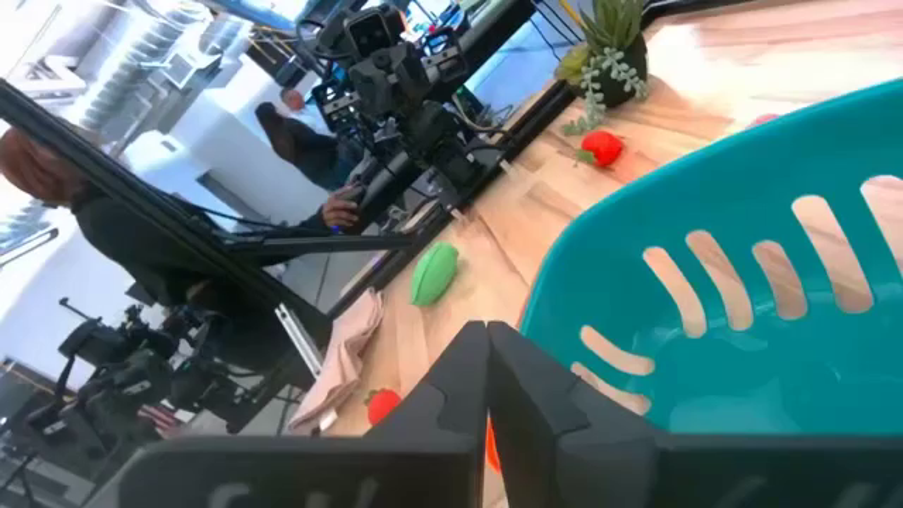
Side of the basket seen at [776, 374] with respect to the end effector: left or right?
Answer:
Right
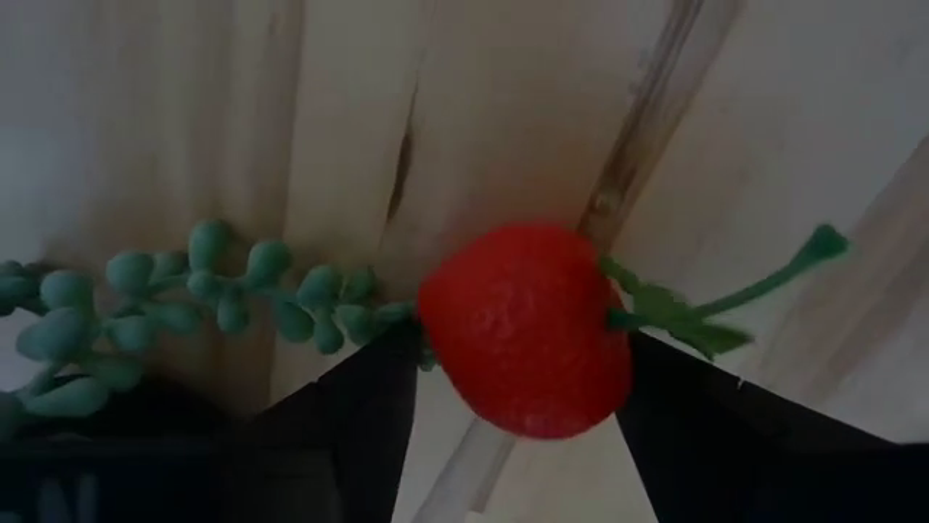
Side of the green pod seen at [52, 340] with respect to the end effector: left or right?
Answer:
Left
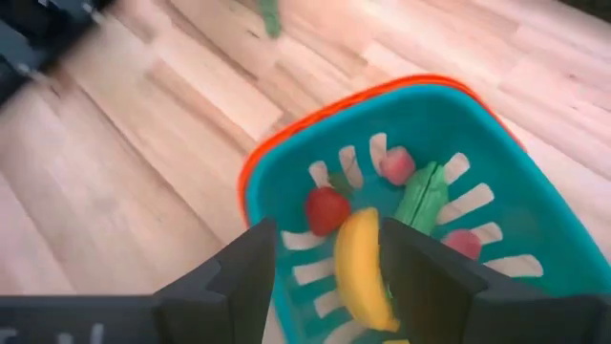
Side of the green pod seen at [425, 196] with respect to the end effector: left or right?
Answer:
Right
